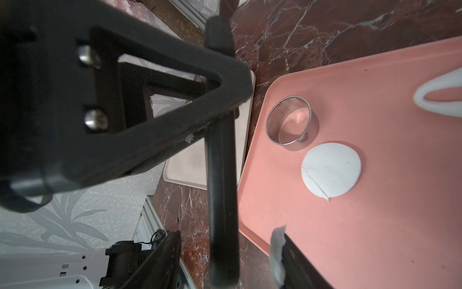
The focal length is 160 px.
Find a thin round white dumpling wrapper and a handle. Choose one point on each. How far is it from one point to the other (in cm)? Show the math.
Thin round white dumpling wrapper: pixel (331, 165), depth ≈ 20.4 cm
Handle: pixel (220, 147), depth ≈ 7.6 cm
Offset across the image ≈ 13.7 cm
Depth offset = 20.4 − 7.6 = 12.8 cm
Total distance = √(offset across the image² + depth offset²) = √(13.7² + 12.8²) = 18.7 cm
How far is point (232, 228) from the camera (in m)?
0.077
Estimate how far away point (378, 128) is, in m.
0.185
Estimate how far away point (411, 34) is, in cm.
18.9
